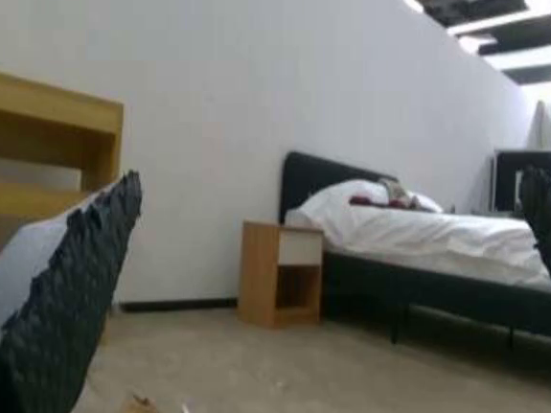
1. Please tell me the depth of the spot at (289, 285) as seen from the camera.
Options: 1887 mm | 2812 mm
2812 mm
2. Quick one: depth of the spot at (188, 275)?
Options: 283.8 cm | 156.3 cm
283.8 cm
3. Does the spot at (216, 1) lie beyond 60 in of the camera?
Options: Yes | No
Yes
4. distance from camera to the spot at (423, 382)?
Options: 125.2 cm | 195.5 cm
195.5 cm
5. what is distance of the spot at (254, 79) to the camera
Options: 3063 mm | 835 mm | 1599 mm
3063 mm
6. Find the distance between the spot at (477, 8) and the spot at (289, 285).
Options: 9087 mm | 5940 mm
5940 mm
